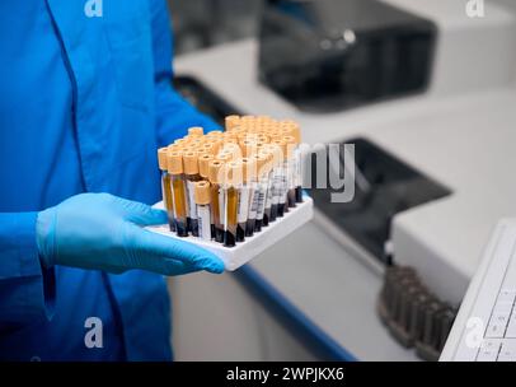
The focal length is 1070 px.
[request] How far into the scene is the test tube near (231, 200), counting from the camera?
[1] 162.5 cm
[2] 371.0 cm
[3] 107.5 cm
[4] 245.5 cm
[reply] [3]
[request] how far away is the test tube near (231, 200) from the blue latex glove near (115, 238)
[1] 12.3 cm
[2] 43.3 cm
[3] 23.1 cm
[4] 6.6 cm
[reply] [1]
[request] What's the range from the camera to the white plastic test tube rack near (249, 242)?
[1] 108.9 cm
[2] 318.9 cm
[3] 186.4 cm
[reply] [1]
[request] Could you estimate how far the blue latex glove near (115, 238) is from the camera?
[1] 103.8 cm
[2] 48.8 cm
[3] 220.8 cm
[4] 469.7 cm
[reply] [1]
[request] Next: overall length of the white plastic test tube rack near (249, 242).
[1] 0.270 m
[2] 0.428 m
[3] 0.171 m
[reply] [3]
